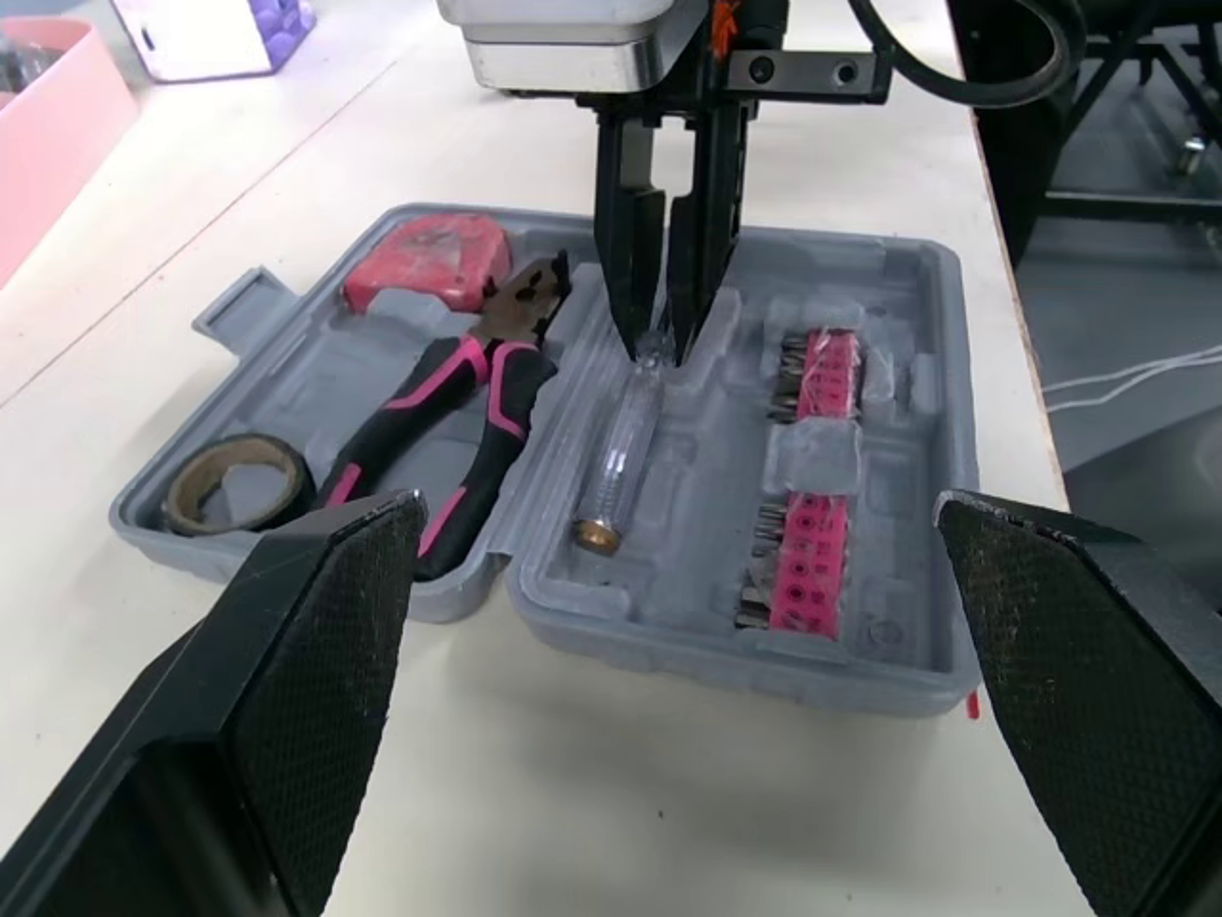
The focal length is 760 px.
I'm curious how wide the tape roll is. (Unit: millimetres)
44 millimeters
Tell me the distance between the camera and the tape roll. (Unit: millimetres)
239 millimeters
